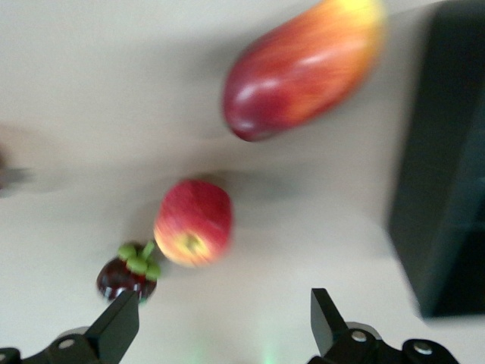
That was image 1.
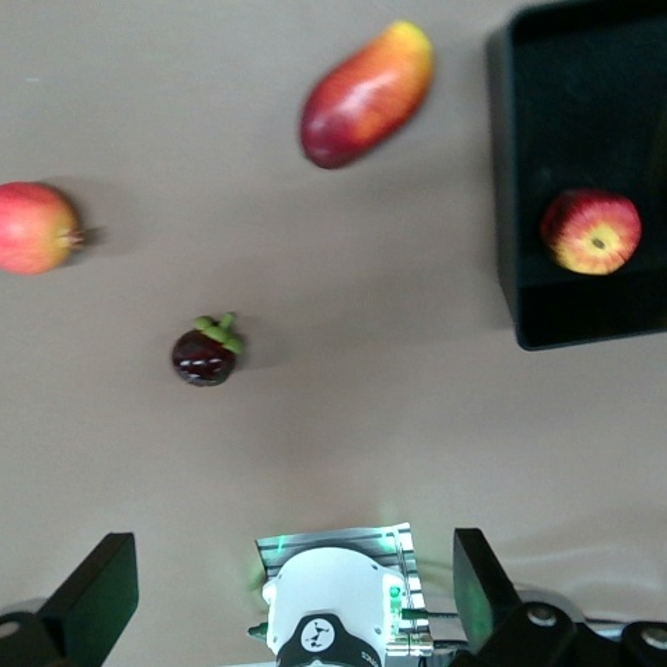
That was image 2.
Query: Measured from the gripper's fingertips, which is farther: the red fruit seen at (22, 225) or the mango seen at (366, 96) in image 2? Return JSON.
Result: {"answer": "red fruit"}
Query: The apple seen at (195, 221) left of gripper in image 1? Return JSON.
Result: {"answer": true}
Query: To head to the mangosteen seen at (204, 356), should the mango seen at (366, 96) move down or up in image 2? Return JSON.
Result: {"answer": "down"}
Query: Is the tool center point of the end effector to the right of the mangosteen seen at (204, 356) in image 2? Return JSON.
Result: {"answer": true}
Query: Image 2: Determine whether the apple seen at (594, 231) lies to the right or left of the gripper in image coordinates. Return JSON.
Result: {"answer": "right"}
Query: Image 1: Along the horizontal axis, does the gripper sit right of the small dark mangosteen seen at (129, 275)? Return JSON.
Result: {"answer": true}
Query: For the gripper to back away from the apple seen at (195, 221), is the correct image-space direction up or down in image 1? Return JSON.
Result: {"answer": "down"}
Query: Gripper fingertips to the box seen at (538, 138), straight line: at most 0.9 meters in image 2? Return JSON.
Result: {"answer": true}
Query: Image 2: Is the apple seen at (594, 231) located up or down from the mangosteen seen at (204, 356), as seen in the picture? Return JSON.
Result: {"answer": "up"}
